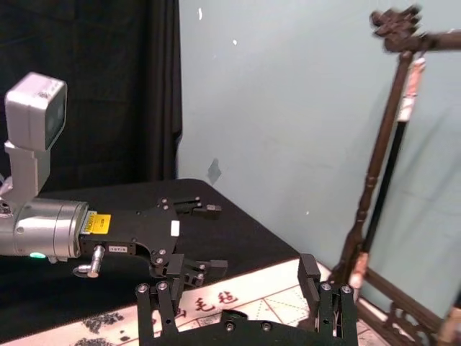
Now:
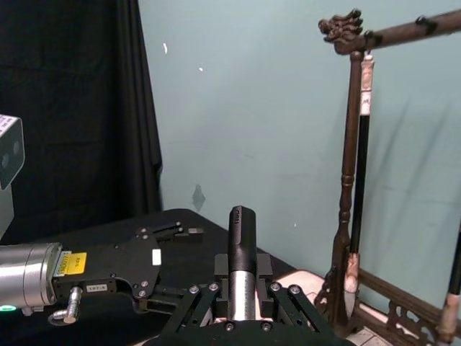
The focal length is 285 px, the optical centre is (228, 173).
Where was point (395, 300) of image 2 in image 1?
[397, 302]
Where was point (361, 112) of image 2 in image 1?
[401, 117]
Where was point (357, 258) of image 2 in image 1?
[367, 257]
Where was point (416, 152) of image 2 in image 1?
[446, 162]
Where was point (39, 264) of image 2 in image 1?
[68, 221]
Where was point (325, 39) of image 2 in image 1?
[375, 32]
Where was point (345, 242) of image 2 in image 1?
[357, 240]
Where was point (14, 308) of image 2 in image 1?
[43, 256]
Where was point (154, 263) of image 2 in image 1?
[172, 234]
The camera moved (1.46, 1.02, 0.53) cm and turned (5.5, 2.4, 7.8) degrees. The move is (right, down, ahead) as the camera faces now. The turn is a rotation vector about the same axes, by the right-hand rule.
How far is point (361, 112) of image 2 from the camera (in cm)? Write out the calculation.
In image 1: (401, 117)
Lens distortion: small
Without the rotation = (401, 117) rotated by (-5.5, -2.4, -7.8) degrees = (375, 125)
Parallax in x = 375 - 361 = 14 px
Pixels from centre = 375 - 228 = 147 px
Depth = (focal length × move right - pixels from centre × move ahead) / parallax = (285 × 1.46 - 147 × 0.53) / 14 = (416.1 - 77.91) / 14 = 338.19 / 14 = 24.2 cm
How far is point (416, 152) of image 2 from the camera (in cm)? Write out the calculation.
In image 1: (446, 162)
Lens distortion: small
Without the rotation = (446, 162) rotated by (-5.5, -2.4, -7.8) degrees = (425, 161)
Parallax in x = 425 - 416 = 9 px, too small to triangulate
Estimated depth ≈ 33.5 cm
